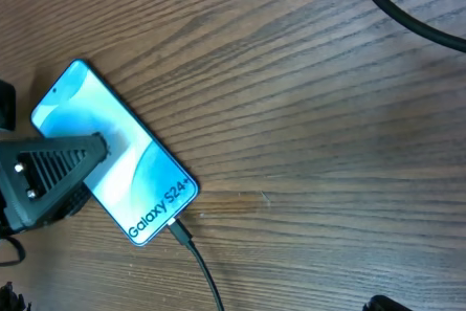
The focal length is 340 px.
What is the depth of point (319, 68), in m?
0.21
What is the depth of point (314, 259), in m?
0.25
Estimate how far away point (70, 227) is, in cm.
38.0
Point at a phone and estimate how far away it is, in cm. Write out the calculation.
Location: (142, 186)
Opposite edges: (51, 88), (170, 218)
Size in the image = sqrt((170 - 51)^2 + (218 - 88)^2) = 176 px
Real size ≈ 16.4 cm
Distance = focal length * real size / size in the image = 340 * 16.4 / 176 = 31.7 cm
